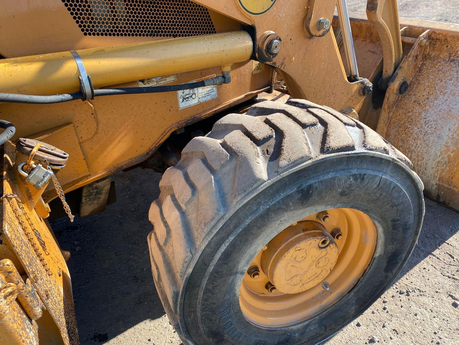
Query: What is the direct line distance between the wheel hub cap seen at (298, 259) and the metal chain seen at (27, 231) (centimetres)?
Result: 72.4 cm
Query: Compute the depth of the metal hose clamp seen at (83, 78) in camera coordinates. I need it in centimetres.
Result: 112.8 cm
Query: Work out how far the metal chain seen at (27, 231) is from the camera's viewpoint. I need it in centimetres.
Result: 103.8 cm
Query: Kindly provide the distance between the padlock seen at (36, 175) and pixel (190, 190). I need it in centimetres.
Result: 35.8 cm
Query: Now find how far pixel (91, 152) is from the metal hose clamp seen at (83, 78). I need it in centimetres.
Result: 24.1 cm
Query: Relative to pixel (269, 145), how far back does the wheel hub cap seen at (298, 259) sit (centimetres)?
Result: 18.7 cm
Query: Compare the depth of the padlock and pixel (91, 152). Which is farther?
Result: pixel (91, 152)
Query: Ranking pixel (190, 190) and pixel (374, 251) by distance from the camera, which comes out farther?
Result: pixel (374, 251)
